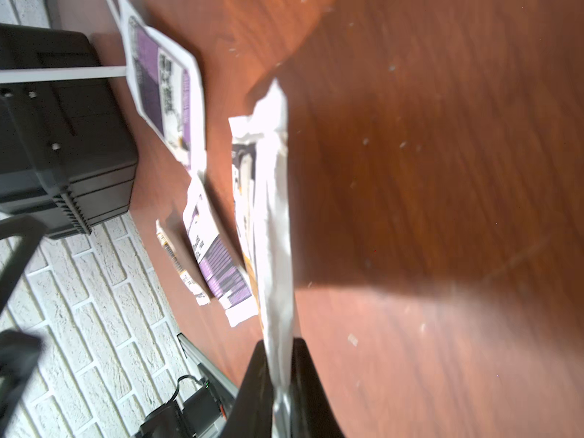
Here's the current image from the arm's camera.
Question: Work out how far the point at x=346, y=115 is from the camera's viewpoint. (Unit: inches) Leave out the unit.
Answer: 3.7

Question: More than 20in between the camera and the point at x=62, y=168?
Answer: No.

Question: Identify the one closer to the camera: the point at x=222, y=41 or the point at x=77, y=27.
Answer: point at x=222, y=41

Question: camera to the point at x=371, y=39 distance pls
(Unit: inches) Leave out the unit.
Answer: 3.1

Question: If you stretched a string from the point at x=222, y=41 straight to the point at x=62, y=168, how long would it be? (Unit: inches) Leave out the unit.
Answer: 11.6

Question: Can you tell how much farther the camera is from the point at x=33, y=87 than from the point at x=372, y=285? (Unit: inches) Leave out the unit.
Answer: 6.6

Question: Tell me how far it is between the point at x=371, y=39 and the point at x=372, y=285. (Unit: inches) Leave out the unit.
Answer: 3.5

